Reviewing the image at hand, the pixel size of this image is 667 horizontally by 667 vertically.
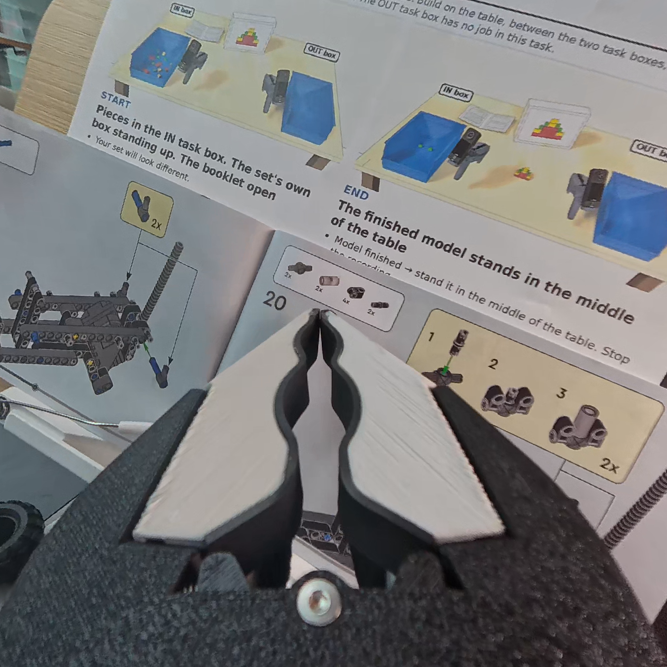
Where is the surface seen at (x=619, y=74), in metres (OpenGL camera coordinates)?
(0.102, 0.092, -0.146)

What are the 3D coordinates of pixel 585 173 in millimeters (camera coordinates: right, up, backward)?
(91, 58, -147)

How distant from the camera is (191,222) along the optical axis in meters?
0.172

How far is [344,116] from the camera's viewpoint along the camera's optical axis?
167 mm

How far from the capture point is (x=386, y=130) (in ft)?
0.534

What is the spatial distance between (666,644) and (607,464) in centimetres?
158.9

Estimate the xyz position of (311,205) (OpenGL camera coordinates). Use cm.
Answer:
(-1.0, 5.5, -17.0)

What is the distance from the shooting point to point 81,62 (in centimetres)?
19.4

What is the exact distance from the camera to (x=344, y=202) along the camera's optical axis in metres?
0.167

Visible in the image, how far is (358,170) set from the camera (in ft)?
0.542

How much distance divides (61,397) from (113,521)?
0.529ft

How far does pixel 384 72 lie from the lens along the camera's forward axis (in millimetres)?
164

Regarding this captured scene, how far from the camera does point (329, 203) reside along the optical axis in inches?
6.62

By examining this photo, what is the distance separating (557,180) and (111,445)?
22.3cm

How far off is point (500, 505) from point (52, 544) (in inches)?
2.95

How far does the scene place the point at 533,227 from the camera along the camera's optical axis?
5.93 inches
